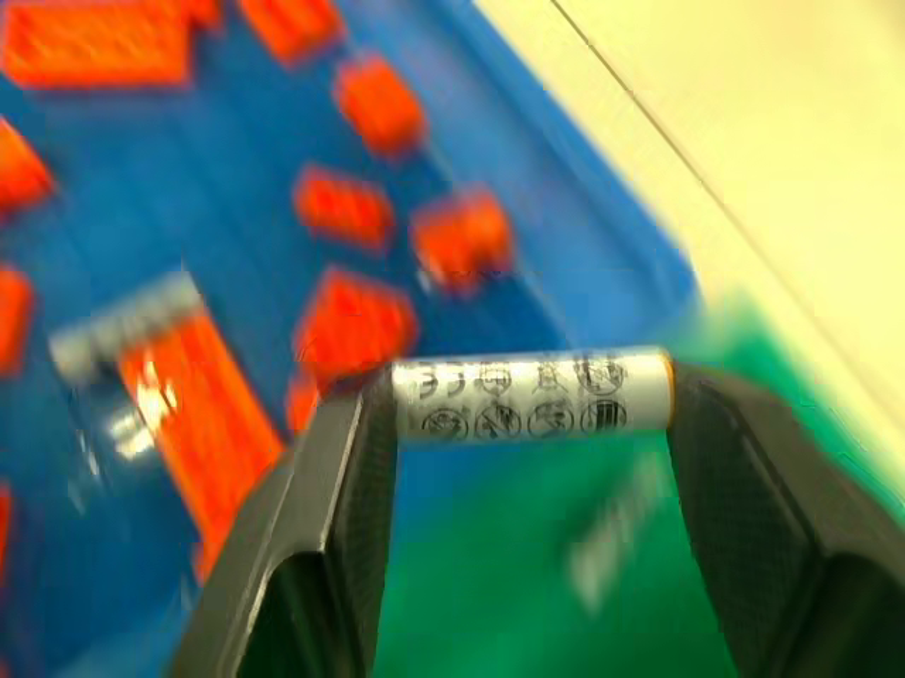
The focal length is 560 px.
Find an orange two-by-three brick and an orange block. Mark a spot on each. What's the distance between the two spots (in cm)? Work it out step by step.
Orange two-by-three brick: pixel (215, 437), depth: about 18.2 cm
Orange block: pixel (375, 99), depth: about 22.9 cm
Gap in the image plane: about 13.9 cm
Depth gap = 22.9 - 18.2 = 4.7 cm
Distance = sqrt(gap in the image plane^2 + depth gap^2) = sqrt(13.9^2 + 4.7^2) = 14.7 cm
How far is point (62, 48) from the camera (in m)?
0.237
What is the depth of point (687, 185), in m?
0.218
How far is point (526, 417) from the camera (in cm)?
9.2
